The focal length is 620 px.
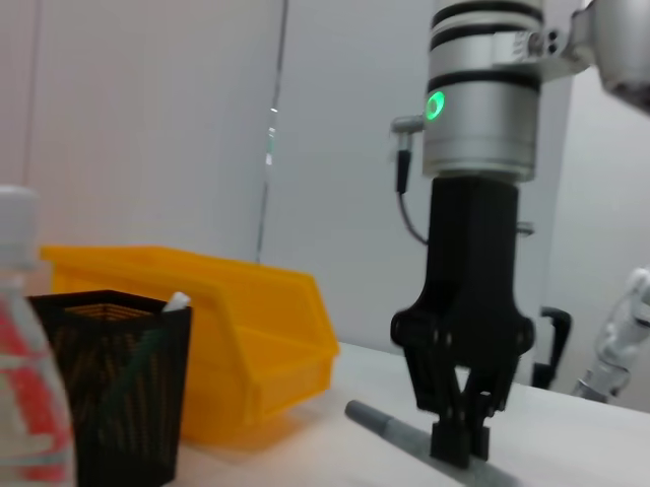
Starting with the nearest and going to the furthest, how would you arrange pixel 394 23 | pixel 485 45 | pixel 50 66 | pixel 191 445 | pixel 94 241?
pixel 485 45 < pixel 191 445 < pixel 50 66 < pixel 94 241 < pixel 394 23

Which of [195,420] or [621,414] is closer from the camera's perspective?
[195,420]

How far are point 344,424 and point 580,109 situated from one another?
201.8cm

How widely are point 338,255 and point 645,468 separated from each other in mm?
460

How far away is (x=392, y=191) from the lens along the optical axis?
0.84 metres

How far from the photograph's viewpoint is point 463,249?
0.31 meters

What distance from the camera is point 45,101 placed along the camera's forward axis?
569mm

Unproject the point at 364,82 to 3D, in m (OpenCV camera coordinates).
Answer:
(0.063, -0.225, 0.850)

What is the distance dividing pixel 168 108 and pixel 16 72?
192 millimetres

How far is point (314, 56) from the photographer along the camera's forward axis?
0.88 meters

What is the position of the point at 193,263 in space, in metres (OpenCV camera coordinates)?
(-0.119, 0.016, 0.592)

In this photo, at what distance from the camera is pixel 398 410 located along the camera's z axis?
59.2cm

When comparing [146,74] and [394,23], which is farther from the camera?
[394,23]

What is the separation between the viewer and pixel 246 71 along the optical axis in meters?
0.83

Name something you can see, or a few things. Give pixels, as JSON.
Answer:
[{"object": "grey knife", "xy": [401, 429]}]

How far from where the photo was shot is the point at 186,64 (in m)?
0.73

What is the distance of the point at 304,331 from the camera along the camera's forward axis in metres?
0.54

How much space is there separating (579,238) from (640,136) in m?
0.40
